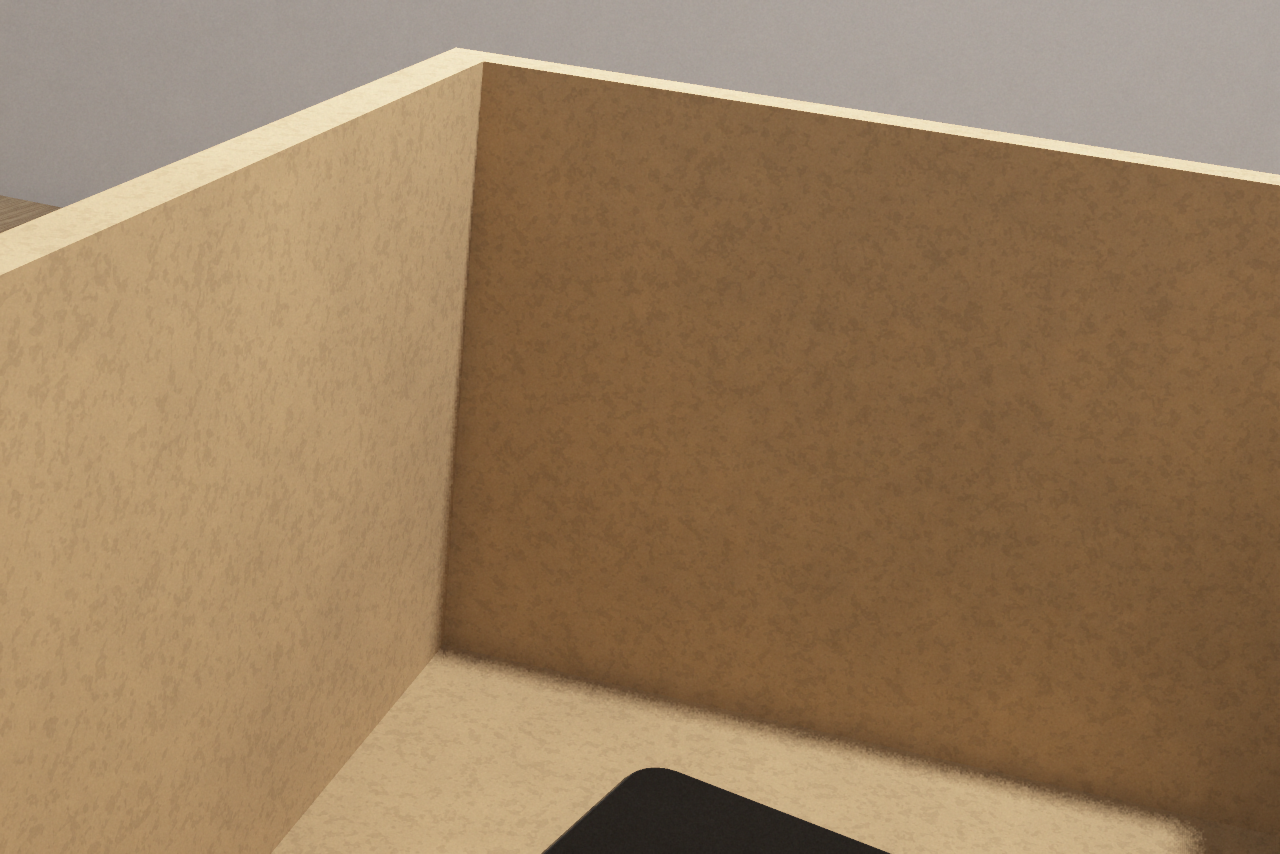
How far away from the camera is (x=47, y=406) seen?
0.292m

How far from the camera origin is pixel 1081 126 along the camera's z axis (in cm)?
325.0

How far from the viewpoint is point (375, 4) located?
358.9 centimetres

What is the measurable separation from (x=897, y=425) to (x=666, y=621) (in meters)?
0.087

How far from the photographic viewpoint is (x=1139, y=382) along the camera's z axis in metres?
0.443

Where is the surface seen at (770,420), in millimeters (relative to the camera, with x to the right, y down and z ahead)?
(34, -2, 472)

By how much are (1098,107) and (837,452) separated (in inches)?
114.90

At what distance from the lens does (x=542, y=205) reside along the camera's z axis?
0.469m

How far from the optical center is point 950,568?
0.473m

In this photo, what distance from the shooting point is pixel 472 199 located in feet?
1.551

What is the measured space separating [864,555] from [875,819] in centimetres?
6.7

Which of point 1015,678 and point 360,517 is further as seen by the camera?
point 1015,678

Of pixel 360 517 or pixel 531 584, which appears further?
pixel 531 584

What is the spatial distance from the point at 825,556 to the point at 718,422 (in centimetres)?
4.5

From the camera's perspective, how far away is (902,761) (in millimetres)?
489

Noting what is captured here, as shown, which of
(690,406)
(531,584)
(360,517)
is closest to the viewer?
(360,517)

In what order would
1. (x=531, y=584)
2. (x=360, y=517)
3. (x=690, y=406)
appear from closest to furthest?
(x=360, y=517), (x=690, y=406), (x=531, y=584)

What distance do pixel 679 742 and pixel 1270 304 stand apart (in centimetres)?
18.7

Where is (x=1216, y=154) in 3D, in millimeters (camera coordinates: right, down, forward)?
(1006, -476, 3195)

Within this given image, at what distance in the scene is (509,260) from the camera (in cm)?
47.7

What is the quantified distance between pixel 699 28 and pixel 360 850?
10.166ft

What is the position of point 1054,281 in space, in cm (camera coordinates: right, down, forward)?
(10.0, -3.5, 44.1)
